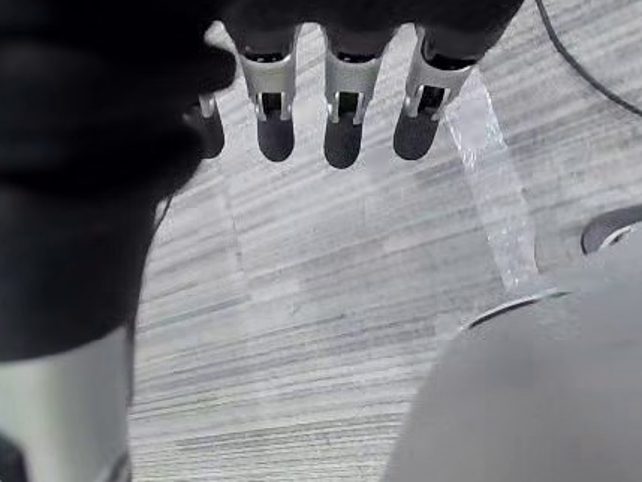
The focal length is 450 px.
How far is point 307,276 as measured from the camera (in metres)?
0.72

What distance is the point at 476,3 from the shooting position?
8.5 cm

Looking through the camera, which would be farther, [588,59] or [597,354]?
[588,59]

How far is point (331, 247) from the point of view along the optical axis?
2.278 ft

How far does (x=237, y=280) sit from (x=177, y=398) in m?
0.28

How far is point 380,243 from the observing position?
0.66m

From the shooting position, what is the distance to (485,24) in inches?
3.65

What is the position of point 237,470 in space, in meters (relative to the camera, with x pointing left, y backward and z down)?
(0.148, -0.791, 0.404)

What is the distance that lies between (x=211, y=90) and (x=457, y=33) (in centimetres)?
5.8

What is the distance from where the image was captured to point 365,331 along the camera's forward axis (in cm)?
67.5

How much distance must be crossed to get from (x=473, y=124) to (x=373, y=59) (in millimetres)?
496

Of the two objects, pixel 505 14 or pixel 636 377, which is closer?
pixel 505 14

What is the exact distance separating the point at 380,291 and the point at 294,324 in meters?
0.16

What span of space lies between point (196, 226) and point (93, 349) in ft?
2.56

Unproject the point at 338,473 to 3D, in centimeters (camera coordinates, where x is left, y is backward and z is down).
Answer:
(-2.6, -70.2, 35.6)

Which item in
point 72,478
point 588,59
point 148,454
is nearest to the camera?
point 72,478

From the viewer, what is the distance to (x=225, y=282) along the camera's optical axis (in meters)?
0.79

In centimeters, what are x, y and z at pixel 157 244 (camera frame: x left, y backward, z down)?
(32.3, -87.0, 0.7)

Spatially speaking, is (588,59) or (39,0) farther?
(588,59)

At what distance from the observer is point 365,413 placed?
26.84 inches

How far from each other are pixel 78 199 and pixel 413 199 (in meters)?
0.60

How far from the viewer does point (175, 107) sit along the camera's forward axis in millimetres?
59

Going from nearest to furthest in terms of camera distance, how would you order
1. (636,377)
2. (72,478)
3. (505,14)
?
1. (72,478)
2. (505,14)
3. (636,377)
